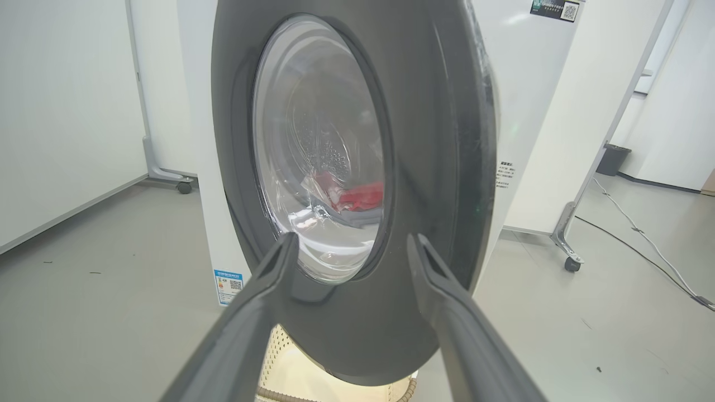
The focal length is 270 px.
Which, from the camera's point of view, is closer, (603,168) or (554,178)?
(554,178)

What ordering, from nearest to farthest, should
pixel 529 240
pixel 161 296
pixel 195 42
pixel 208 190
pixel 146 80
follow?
1. pixel 195 42
2. pixel 208 190
3. pixel 161 296
4. pixel 146 80
5. pixel 529 240

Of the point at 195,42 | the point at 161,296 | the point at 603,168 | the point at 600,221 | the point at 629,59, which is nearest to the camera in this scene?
the point at 195,42

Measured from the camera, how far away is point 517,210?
1144mm

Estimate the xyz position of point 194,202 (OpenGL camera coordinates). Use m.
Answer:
(-0.708, 0.058, -1.172)

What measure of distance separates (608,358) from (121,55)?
1829 mm

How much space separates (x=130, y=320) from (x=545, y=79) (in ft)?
3.157

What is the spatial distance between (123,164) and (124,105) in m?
0.224

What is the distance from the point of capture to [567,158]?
101.9 centimetres

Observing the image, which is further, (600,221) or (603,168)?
(603,168)

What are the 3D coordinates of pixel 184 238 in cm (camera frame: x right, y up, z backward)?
(-60.6, -7.8, -94.3)

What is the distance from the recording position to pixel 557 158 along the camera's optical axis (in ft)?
3.356

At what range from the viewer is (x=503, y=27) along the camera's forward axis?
0.369 m

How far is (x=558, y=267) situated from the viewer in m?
1.087

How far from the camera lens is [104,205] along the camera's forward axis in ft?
3.500

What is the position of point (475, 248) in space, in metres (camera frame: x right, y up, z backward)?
(0.061, -0.017, -0.141)

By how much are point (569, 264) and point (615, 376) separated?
0.501 metres

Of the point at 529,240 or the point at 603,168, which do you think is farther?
the point at 603,168

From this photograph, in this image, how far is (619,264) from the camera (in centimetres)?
117.2

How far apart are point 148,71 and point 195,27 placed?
0.873 metres

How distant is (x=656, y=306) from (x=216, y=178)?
1455mm

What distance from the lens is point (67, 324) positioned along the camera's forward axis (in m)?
0.593

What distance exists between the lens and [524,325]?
0.779 m
